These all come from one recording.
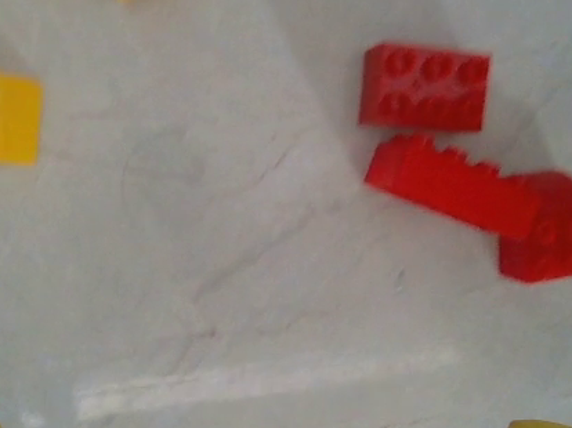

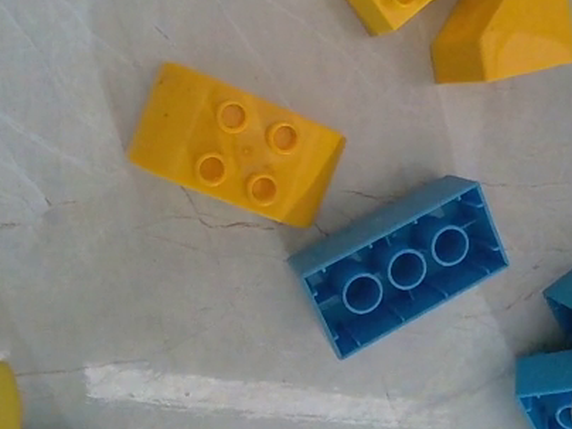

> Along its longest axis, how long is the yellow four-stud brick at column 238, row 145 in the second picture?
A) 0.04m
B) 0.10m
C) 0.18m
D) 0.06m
D
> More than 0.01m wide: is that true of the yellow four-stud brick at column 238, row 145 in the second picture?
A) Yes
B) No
A
